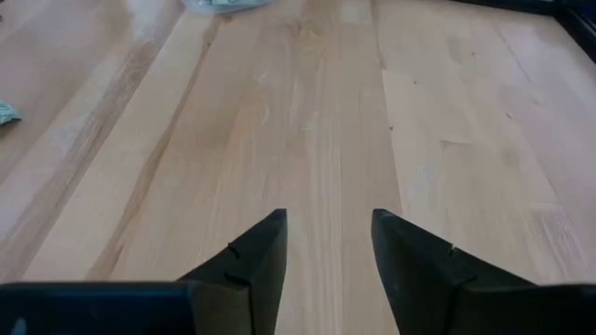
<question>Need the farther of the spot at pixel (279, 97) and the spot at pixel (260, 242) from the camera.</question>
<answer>The spot at pixel (279, 97).</answer>
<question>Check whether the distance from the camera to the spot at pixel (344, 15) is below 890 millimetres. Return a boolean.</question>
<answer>True</answer>
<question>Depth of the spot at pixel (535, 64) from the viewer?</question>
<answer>Roughly 379 millimetres.</answer>
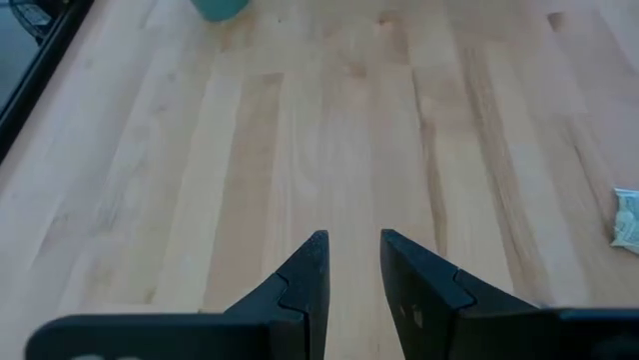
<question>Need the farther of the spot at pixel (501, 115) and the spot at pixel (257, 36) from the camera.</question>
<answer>The spot at pixel (257, 36).</answer>
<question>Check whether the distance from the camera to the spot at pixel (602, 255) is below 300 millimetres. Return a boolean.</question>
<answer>True</answer>
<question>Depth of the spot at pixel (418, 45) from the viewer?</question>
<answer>Roughly 347 millimetres.</answer>
